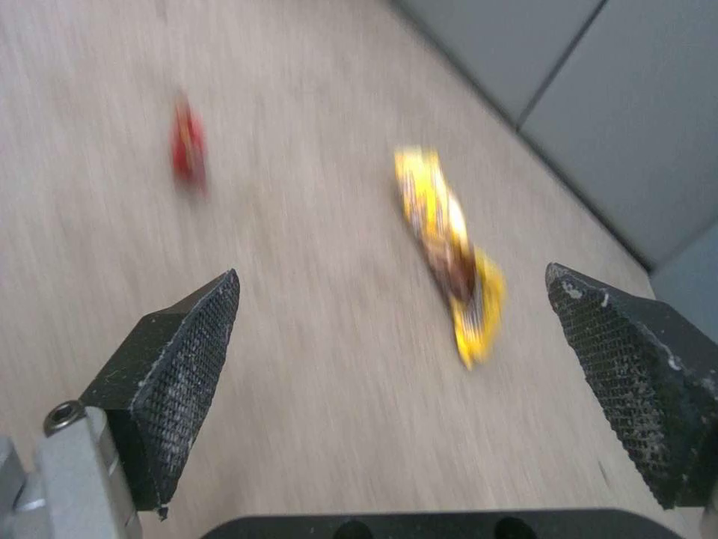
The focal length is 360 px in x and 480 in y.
Prompt: Would you say pixel (437, 257) lies more than 300 millimeters from where the camera is?
Response: Yes

Prompt: Depth reading at pixel (25, 400)? Roughly is fine.
Response: 186 millimeters

Prompt: From this vantage point, how far off is the yellow wrapper located at (447, 251)? Roughly is fine.
Response: 404 millimeters

Prompt: Tell me the distance between the camera and pixel (612, 457). Roughly is fine.
Response: 447 millimeters

Prompt: Pixel (77, 133) nearer to the lens than pixel (403, 229)?
Response: Yes

Prompt: So how far is pixel (77, 133) from the yellow wrapper located at (447, 251)? Roughly is fine.
Response: 342 millimeters

Prompt: Which of pixel (25, 411) and pixel (78, 157) is at the front, depth-wise?
Response: Pixel (25, 411)

